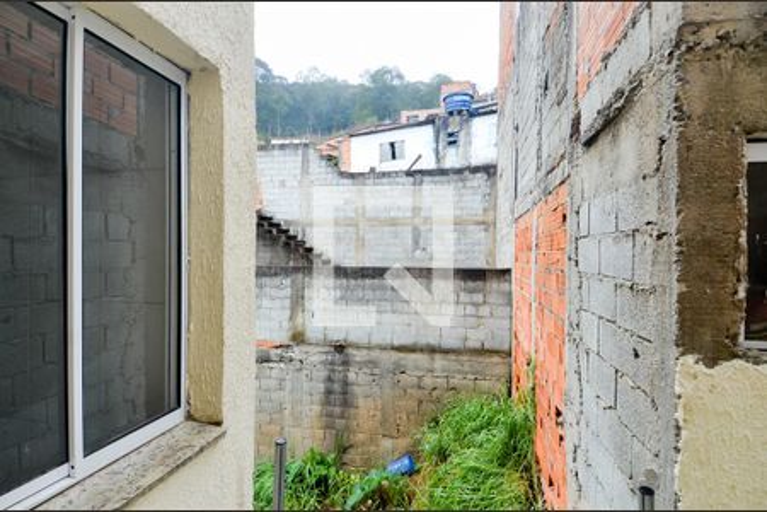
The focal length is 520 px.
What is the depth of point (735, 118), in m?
1.124
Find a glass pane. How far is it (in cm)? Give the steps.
Location: (130, 243)
Opposite edges: (120, 52), (130, 430)
Span in the image = √((130 - 120)² + (430 - 52)²) = 378 px
Physical span ≈ 100.0 cm
Distance from the camera = focal length × physical span / span in the image = 520 × 100.0 / 378 = 137.6 cm
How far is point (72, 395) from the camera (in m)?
1.132
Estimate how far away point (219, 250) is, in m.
1.219
